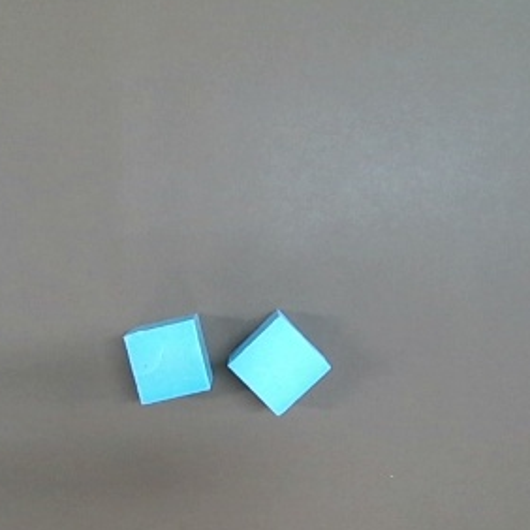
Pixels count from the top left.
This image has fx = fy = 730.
gripper aperture needed for the light blue block @ x=277, y=361 in cm? Reply in plain English. The width of the light blue block @ x=277, y=361 is 7 cm.
